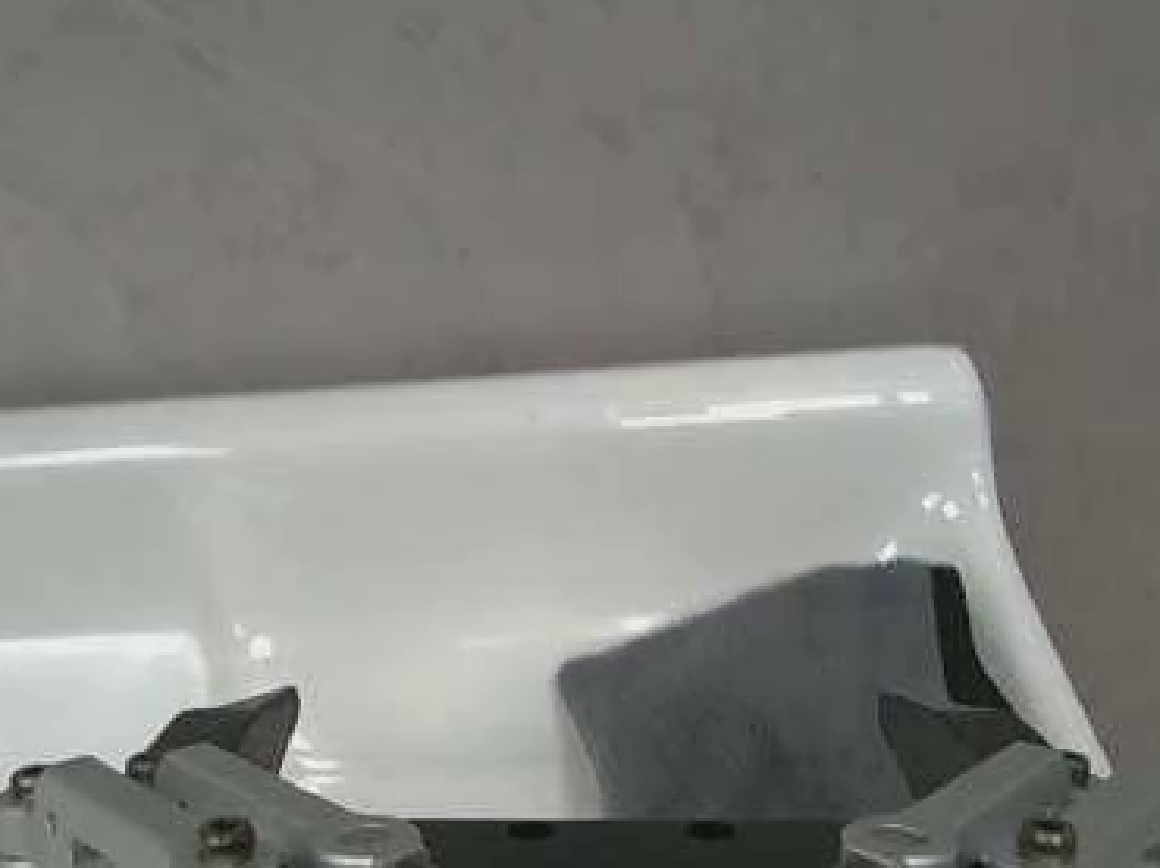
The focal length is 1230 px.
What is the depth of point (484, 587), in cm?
33.5
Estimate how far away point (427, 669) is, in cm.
33.2
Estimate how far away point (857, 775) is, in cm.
27.0
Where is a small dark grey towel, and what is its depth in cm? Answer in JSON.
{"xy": [819, 697], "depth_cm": 28.5}
